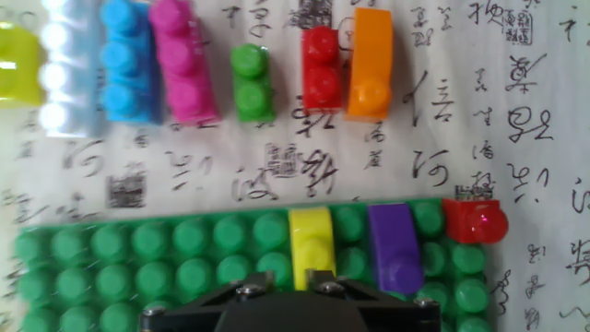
Moving the purple brick at pixel (x=398, y=271) over to the yellow-green brick at pixel (x=19, y=44) requires a horizontal shift in the frame to the left.
In image terms, the vertical direction the purple brick at pixel (x=398, y=271) must move to reach the yellow-green brick at pixel (x=19, y=44) is up.
